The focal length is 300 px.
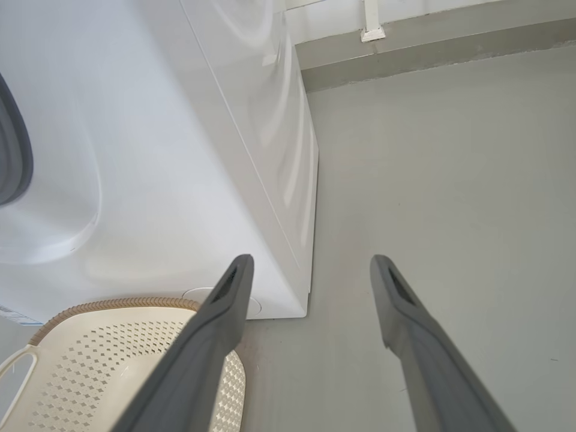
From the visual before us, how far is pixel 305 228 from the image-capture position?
1.644 ft

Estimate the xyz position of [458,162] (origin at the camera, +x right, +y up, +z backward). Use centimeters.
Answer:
(36.4, 11.5, -62.0)

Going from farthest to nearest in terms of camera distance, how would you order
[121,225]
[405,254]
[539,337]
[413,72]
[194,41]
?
1. [413,72]
2. [405,254]
3. [539,337]
4. [121,225]
5. [194,41]

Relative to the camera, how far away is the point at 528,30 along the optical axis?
0.81 meters

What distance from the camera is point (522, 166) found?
56.6cm

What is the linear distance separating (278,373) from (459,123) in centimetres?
69.3

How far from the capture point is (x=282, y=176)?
1.299 feet

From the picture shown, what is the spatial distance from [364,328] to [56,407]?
467 mm

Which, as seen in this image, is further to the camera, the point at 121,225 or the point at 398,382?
the point at 398,382

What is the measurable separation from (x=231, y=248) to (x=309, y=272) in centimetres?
20.9

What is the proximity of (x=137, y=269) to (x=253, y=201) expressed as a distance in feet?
0.63

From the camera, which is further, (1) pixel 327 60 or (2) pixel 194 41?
(1) pixel 327 60

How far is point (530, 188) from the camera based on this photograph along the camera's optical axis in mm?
526

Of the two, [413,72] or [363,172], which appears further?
[413,72]

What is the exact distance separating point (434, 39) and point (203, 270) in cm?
96.6

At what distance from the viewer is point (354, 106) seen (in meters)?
0.88

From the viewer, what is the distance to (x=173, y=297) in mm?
418

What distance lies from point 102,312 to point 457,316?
0.52 m

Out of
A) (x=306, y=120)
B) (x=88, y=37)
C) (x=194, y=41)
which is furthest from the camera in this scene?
(x=306, y=120)

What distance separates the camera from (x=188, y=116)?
8.10 inches

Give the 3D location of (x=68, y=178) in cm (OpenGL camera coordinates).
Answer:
(-20.8, 3.5, -28.6)

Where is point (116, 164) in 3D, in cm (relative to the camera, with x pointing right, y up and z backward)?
(-13.6, 4.0, -24.1)

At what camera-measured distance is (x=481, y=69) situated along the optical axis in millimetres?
850
